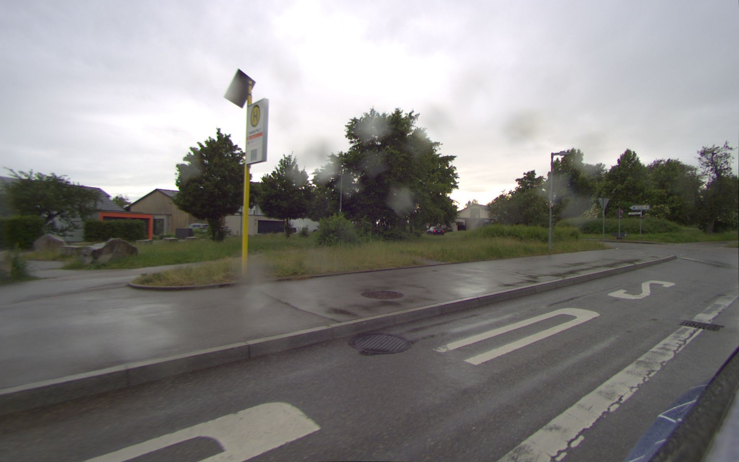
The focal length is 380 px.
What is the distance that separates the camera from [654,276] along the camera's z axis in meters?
11.3

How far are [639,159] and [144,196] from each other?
225 feet

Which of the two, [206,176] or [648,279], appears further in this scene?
[206,176]

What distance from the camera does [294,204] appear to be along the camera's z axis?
3163 cm

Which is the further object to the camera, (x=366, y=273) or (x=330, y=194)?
(x=330, y=194)

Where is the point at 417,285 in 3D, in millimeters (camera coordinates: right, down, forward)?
(1083, 1169, 7901)

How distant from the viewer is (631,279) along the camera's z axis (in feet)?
35.3

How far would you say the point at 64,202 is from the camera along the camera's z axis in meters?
28.7

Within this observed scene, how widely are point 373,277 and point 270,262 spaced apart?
2.47 m

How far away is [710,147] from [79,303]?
5124cm

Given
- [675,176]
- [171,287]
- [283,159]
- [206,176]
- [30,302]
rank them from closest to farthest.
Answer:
[30,302], [171,287], [206,176], [283,159], [675,176]

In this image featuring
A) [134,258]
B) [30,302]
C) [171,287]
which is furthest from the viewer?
[134,258]

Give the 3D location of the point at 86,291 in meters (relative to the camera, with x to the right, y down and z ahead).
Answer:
(-4.86, 1.09, 6.68)

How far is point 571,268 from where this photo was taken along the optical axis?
11.3 metres

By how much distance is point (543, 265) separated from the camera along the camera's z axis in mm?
12060

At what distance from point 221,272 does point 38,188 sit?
26798mm

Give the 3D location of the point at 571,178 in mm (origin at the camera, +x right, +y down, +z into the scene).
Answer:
(27096, -6087, 49960)

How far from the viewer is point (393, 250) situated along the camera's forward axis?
14188mm

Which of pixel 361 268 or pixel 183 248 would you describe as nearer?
pixel 361 268

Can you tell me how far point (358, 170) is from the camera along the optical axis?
22496 mm

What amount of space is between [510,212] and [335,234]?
41.6 ft

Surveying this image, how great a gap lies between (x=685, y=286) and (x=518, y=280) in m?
4.55

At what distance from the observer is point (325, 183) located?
21354 millimetres
